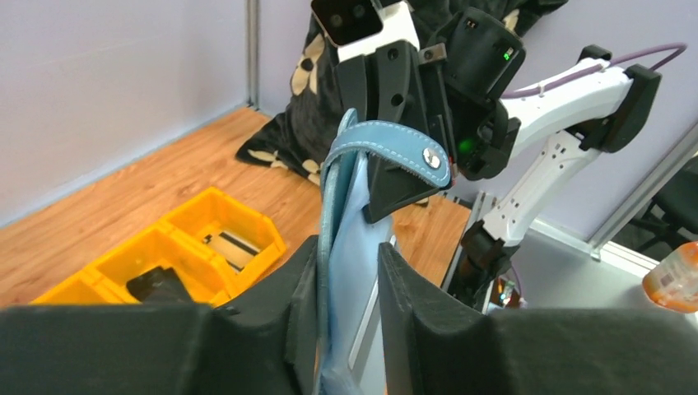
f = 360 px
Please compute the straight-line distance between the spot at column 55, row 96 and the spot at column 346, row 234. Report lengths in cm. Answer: 72.2 cm
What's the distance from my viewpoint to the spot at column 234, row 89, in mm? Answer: 1021 mm
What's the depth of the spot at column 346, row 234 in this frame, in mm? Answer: 156 mm
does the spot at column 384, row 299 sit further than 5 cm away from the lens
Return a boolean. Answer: true
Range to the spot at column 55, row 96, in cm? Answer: 61.4 cm
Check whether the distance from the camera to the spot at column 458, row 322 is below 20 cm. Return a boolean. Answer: true
